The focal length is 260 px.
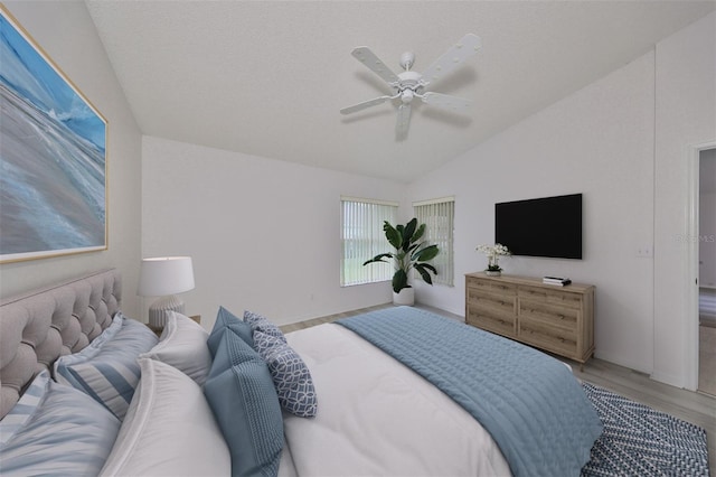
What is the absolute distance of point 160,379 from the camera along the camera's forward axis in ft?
2.84

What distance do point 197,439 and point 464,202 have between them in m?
4.06

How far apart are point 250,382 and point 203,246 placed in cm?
265

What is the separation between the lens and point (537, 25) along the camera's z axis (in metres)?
2.04

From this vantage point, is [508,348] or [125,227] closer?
[508,348]

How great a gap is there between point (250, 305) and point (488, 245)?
3.41 metres

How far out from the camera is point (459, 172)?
13.3 ft

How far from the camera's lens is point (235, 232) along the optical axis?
3295 mm

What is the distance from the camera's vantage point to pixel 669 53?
226 cm

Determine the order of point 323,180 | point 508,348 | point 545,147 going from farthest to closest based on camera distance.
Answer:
point 323,180
point 545,147
point 508,348

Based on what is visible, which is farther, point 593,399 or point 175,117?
point 175,117

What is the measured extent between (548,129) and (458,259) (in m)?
2.07

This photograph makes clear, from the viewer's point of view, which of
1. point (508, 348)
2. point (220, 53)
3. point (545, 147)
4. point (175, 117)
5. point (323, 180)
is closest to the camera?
point (508, 348)

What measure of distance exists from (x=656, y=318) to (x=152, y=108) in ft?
16.4

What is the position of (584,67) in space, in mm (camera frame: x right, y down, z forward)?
(2223, -1674, 2525)

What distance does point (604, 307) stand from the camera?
2.69m

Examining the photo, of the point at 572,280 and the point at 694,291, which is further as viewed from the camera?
the point at 572,280

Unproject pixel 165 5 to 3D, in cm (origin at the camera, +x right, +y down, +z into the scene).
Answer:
(-121, -146, 161)

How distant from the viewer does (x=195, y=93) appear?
2.29 m

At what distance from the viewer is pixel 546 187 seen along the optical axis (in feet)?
10.2

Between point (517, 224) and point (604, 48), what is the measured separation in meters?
1.84

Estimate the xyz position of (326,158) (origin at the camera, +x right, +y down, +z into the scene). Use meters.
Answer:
(-0.46, -1.15, 3.71)

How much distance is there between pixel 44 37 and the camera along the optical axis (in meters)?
1.09
